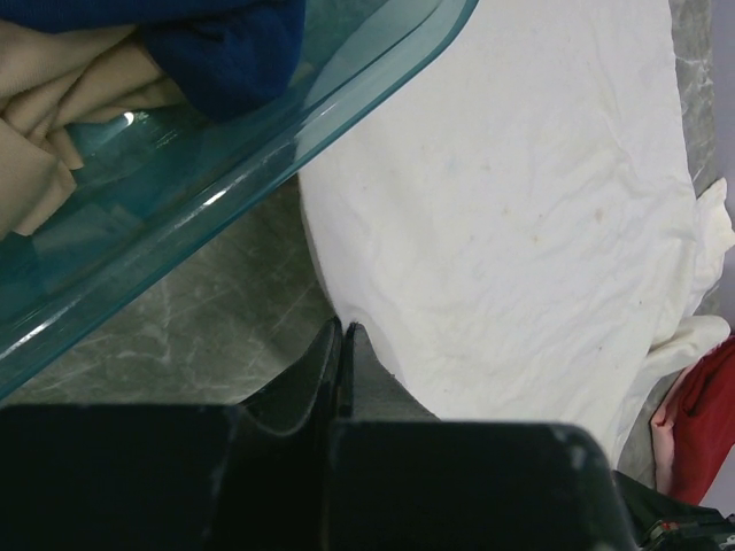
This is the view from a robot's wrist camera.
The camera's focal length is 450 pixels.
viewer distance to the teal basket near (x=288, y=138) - 14.9 centimetres
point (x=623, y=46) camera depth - 37.9 centimetres
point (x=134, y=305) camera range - 21.3 centimetres
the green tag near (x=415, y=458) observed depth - can't see any green tag
